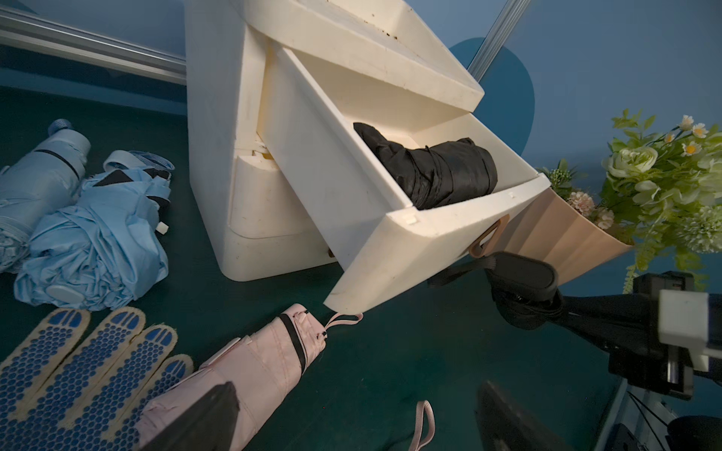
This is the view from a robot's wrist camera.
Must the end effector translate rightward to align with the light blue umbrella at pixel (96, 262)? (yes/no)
no

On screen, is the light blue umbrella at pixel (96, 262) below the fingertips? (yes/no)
no

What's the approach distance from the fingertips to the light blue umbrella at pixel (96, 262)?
roughly 0.108m

